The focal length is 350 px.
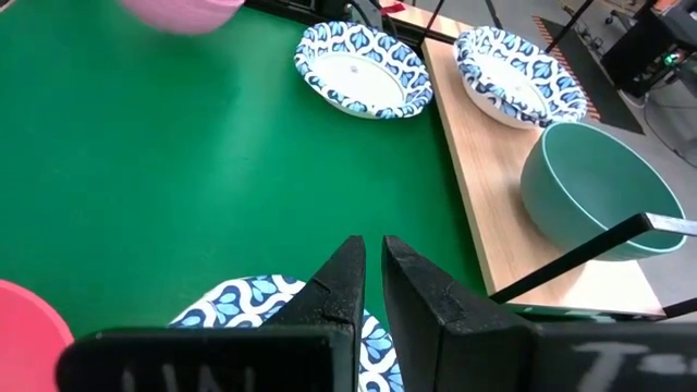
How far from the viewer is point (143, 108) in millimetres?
365

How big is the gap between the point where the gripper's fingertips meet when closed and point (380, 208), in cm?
27.1

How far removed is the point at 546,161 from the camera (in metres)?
0.310

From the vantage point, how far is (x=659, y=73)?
110.83 inches

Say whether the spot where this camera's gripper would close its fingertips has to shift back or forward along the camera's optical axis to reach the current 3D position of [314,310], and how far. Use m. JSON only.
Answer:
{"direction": "back", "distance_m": 0.046}

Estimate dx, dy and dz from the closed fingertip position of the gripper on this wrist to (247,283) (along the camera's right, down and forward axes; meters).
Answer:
(-0.082, 0.042, 0.143)

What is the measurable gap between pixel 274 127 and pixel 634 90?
371.2 centimetres

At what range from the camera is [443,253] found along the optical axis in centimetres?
37.1

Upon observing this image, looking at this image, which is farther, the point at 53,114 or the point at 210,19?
the point at 210,19

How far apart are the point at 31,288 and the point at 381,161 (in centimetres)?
33.1

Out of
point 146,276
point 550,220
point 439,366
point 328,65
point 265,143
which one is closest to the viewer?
point 439,366

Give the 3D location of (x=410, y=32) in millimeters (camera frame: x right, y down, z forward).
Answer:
(103, -278, 596)

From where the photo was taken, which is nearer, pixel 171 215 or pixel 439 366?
pixel 439 366

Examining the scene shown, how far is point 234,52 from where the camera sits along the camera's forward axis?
461 mm

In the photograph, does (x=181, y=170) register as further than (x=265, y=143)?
No

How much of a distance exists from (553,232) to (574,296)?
64mm

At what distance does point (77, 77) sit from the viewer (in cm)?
36.3

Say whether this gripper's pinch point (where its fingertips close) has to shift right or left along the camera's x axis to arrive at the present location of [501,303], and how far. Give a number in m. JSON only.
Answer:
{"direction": "right", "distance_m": 0.119}

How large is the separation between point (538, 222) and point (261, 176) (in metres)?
0.273

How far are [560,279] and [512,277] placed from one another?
0.058 metres

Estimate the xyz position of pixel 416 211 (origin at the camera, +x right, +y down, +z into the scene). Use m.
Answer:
(0.075, 0.015, 0.392)

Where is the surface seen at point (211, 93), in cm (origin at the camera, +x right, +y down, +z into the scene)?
(-15.6, -12.0, 40.5)

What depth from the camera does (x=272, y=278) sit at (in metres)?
0.260

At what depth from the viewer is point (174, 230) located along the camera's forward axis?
0.983 ft

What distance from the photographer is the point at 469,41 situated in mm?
460

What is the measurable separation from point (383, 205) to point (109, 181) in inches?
10.17

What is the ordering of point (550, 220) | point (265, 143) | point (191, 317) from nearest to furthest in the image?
point (191, 317), point (550, 220), point (265, 143)
